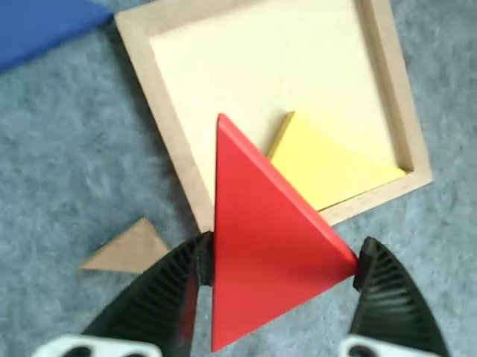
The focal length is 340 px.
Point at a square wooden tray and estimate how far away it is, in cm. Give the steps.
Location: (254, 61)
Edge pixels: (161, 133), (406, 72)
Apparent size = sqrt((406 - 161)**2 + (133 - 72)**2) = 252 px
Actual size ~ 12.1 cm
Depth = focal length * actual size / apparent size = 340 * 12.1 / 252 = 16.3 cm
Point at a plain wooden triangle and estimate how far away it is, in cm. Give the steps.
Location: (139, 247)
Edge pixels: (112, 240), (135, 272)
Apparent size = sqrt((135 - 112)**2 + (272 - 240)**2) = 39 px
Actual size ~ 1.8 cm
Depth = focal length * actual size / apparent size = 340 * 1.8 / 39 = 15.7 cm
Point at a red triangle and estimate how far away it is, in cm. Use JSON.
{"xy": [280, 256], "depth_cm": 10.8}
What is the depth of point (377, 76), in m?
0.169
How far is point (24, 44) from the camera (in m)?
0.131
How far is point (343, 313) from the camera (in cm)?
18.5
